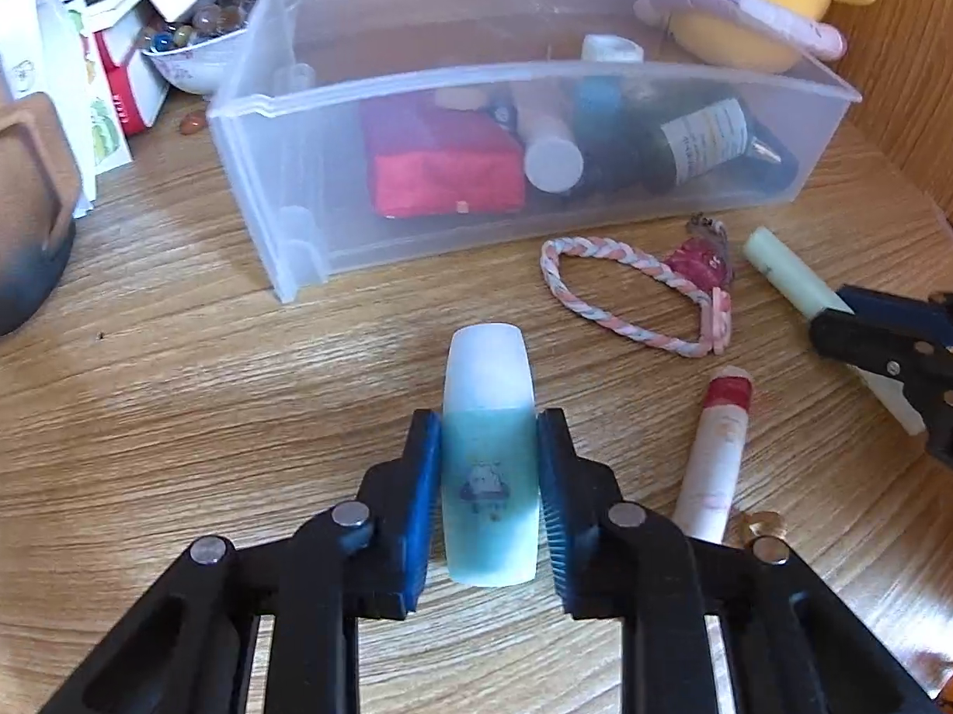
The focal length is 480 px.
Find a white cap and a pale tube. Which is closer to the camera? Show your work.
White cap: pixel (488, 365), depth ≈ 12.5 cm
Pale tube: pixel (769, 253), depth ≈ 16.9 cm
Compare the depths: 12.5 < 16.9
Answer: white cap
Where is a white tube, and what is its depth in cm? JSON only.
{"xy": [708, 487], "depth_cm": 11.4}
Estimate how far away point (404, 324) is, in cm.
15.8
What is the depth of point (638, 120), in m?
0.147
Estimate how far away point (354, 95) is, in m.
0.109
